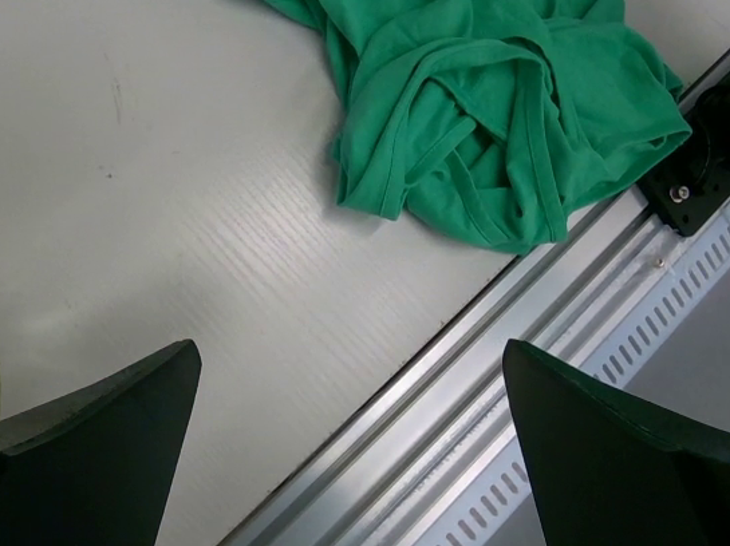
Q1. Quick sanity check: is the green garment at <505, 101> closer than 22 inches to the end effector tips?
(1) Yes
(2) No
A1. 1

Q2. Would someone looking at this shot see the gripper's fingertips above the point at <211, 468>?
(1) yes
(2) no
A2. 1

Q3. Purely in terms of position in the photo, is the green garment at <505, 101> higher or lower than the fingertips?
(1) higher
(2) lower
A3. 1

